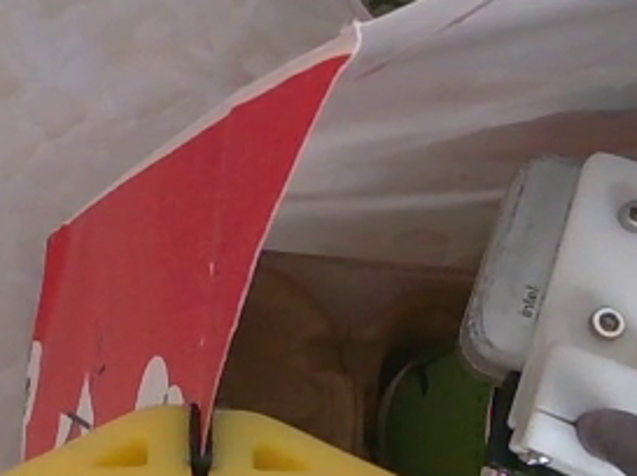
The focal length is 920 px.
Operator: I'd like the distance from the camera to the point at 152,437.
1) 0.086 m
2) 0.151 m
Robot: 1
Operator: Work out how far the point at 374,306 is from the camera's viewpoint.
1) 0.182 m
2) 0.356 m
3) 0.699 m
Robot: 2
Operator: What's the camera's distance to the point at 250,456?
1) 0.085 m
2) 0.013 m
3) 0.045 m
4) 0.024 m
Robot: 1
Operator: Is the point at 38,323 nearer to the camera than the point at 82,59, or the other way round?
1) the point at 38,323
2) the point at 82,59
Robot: 1
